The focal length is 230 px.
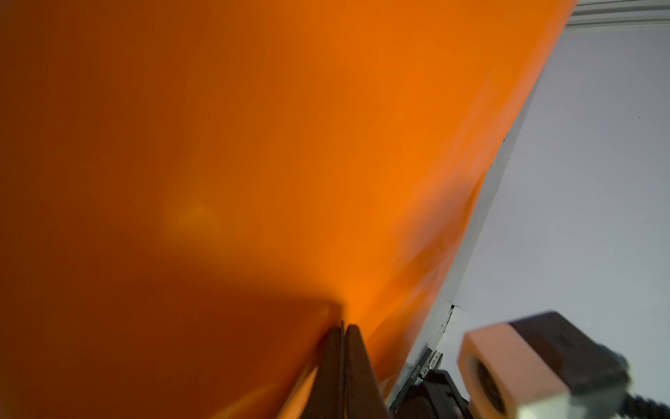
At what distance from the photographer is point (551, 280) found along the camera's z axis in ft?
1.88

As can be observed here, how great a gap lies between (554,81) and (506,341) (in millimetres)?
715

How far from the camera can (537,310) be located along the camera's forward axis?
1.930 feet

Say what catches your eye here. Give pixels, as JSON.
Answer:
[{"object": "orange paper", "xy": [253, 145]}]

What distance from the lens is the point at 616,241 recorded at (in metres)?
0.51

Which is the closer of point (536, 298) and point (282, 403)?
point (282, 403)

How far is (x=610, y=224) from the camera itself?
1.677 ft

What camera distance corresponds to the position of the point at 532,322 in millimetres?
103

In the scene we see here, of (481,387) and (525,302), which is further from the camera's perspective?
(525,302)

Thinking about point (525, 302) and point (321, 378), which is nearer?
point (321, 378)

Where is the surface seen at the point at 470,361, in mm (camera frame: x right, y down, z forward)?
(63, 69, 113)

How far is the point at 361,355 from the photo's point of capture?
7.4 centimetres

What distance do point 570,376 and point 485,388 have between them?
35mm

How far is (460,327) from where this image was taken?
0.69 metres

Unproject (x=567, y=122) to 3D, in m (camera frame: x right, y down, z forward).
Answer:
(0.532, -0.181, 0.545)

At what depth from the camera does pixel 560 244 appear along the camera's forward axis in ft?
1.83

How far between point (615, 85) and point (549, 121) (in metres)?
0.12
